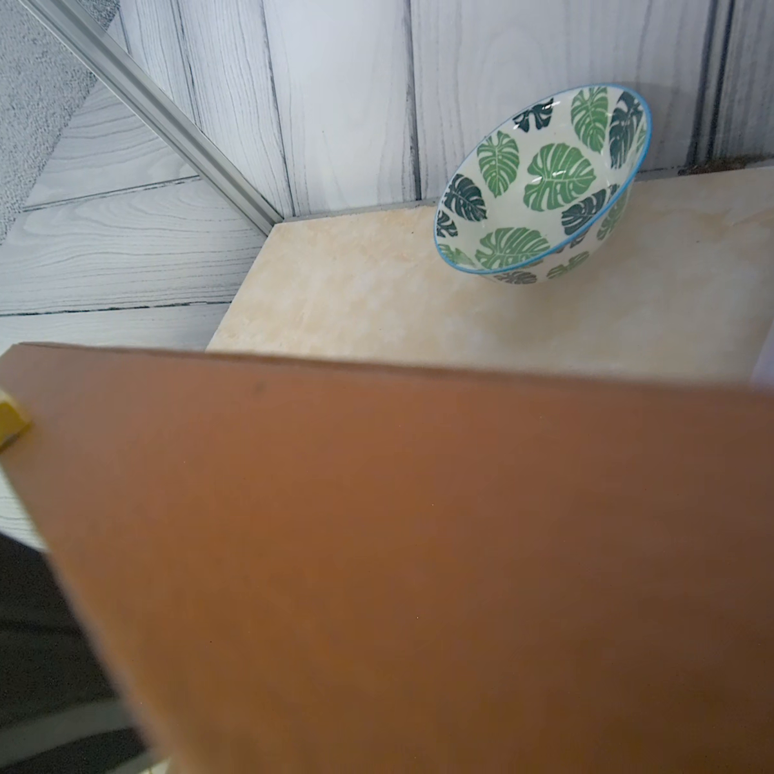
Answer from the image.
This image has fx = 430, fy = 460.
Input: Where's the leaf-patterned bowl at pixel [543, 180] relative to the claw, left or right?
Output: That's right.
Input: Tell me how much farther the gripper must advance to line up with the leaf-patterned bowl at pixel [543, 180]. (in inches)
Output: That'd be 10.3 in.
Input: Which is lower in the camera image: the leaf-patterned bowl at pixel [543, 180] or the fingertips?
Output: The fingertips are lower in the camera image.
